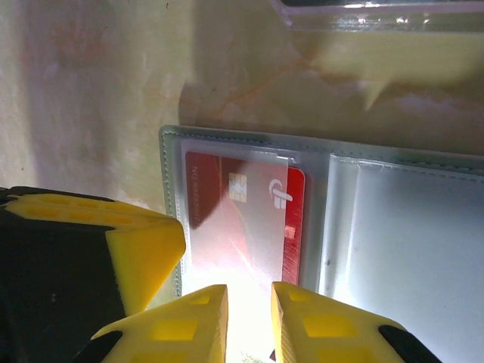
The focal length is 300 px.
<question>If the camera stays put, does the card holder at column 392, row 240 need to go right or left to end up horizontally centred?</question>
<answer>left</answer>
<question>In comparison with the card holder at column 392, row 240, is the red credit card positioned left or right in the photo?</question>
<answer>left</answer>
<question>Will moving the gripper forward by 6.3 cm overshoot the red credit card at the fingertips?</question>
<answer>yes</answer>
<question>In the image, which vertical direction moves the gripper away from the red credit card?</question>
<answer>down</answer>
